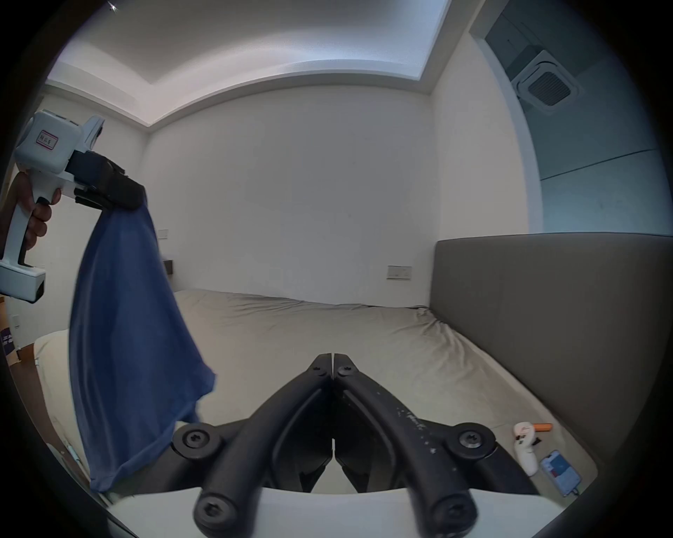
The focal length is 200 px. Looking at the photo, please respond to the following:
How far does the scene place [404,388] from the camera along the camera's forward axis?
0.52 metres

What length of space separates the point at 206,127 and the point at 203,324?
1.87 metres

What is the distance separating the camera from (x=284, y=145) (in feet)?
4.40

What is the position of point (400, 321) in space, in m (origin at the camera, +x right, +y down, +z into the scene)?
(0.383, 0.307, 1.127)

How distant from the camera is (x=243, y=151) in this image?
4.476 feet

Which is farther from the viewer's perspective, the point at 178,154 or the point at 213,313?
the point at 178,154

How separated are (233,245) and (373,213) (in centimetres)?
109.6

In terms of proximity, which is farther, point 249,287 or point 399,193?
point 249,287

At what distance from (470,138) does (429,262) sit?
0.89 meters

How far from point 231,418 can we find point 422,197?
62.21 inches

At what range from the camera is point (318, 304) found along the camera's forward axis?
1383 millimetres

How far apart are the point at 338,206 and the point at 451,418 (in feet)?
4.38

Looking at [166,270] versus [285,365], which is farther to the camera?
[166,270]

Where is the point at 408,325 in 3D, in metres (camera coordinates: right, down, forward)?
(0.402, 0.315, 1.048)

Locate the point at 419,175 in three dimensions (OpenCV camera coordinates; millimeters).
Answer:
(616, -704, 1296)

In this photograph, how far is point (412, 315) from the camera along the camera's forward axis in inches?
48.20

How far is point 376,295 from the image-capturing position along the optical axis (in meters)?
1.41

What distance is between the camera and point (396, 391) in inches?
19.94

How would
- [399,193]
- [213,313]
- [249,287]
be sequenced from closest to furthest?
[213,313] → [399,193] → [249,287]

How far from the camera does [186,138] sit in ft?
4.51

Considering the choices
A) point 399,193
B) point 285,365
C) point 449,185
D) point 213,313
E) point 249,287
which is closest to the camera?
point 285,365

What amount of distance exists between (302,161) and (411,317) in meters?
1.35

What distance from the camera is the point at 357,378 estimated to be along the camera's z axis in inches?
3.15
